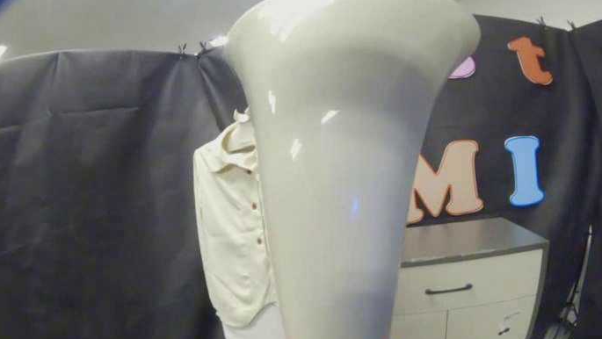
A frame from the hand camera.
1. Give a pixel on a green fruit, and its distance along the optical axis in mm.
No green fruit in view
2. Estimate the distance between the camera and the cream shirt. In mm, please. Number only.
748
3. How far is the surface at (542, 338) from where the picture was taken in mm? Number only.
739
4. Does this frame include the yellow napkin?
No
